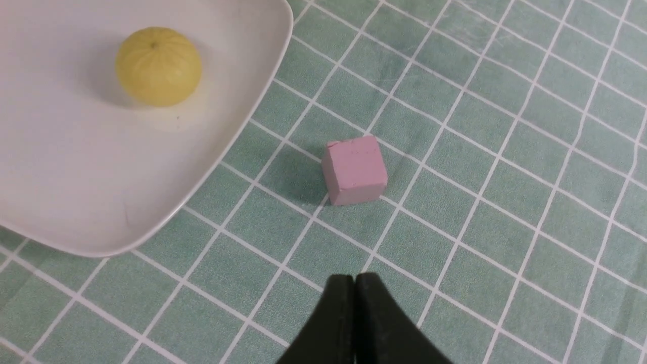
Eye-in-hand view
The segment joining the plate located at [61, 167] and the point at [558, 116] has a length of 0.381m.
As far as I can tell, the plate located at [61, 167] is 0.306m from the camera.
As far as I can tell, the point at [443, 313] is 0.313m from the camera.
The distance from the camera to the point at [15, 39] is 0.337m.
In camera coordinates, the point at [558, 116] has a depth of 0.387m.
Measured from the camera, the point at [294, 203] is 0.328m away.
Along the camera's viewing axis, the point at [370, 130] is 0.359m out.
The camera sees the point at [469, 120] at a depth of 0.374m.
